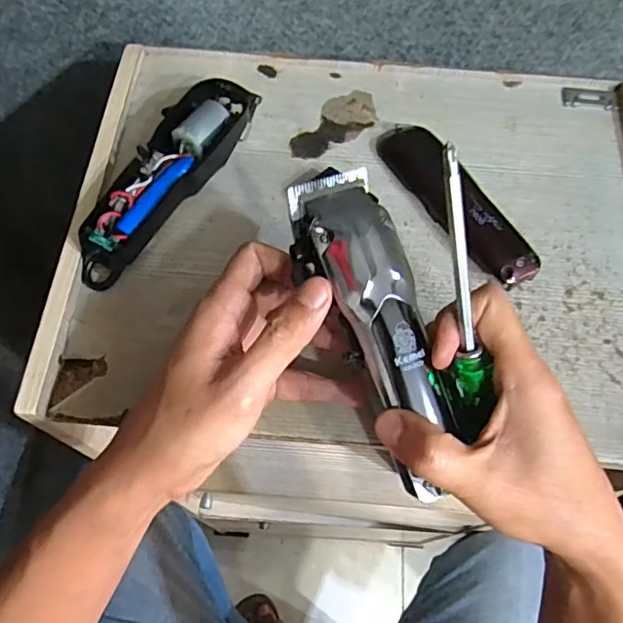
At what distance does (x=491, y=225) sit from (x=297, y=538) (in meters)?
0.942

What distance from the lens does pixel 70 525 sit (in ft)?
0.913

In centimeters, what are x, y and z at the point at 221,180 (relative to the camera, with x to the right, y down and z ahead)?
(-6.4, -9.3, 40.5)

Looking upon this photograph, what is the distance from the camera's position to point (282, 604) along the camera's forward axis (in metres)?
1.083

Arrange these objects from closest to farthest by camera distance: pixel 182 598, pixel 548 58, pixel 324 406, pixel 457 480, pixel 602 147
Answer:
1. pixel 457 480
2. pixel 324 406
3. pixel 602 147
4. pixel 548 58
5. pixel 182 598

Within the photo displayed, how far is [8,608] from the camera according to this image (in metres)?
0.285

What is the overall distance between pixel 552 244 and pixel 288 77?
23.7 centimetres

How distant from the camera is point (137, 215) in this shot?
36.5 cm

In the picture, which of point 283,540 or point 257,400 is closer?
point 257,400

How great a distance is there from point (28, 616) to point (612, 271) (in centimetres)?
40.0

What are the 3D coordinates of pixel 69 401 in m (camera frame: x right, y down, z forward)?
(-0.145, 0.054, 0.341)

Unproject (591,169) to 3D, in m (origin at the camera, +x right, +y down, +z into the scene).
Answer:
(0.205, -0.104, 0.418)

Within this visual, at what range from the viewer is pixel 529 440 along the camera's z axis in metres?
0.263

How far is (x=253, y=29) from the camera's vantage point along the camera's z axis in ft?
1.567

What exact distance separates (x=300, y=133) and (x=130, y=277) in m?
0.164

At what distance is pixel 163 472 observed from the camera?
271 millimetres

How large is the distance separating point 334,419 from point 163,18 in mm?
360

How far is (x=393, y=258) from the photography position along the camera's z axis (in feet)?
0.956

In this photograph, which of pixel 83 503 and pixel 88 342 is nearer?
pixel 83 503

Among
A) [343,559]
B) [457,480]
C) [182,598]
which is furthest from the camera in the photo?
[343,559]

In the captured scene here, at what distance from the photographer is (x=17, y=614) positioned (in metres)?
0.286

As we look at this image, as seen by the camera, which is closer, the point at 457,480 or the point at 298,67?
the point at 457,480

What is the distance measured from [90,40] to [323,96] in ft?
0.719
